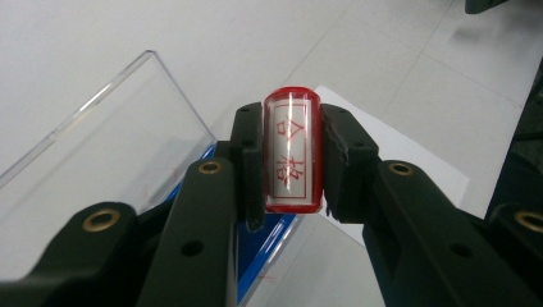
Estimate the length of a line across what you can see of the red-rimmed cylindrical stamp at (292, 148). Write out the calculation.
Physical size: about 4.7 cm
Edges: (292, 87), (292, 212)
Apparent size = 212 - 87 = 125 px
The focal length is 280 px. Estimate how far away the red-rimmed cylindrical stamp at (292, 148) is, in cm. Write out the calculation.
Distance from the camera = focal length * physical size / apparent size = 280 * 4.7 / 125 = 10.5 cm
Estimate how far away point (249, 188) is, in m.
0.086
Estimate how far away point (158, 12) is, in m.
0.288
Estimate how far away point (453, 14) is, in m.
0.313
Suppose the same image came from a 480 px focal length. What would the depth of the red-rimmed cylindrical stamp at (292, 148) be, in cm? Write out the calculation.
Distance from the camera = focal length * physical size / apparent size = 480 * 4.7 / 125 = 18.0 cm
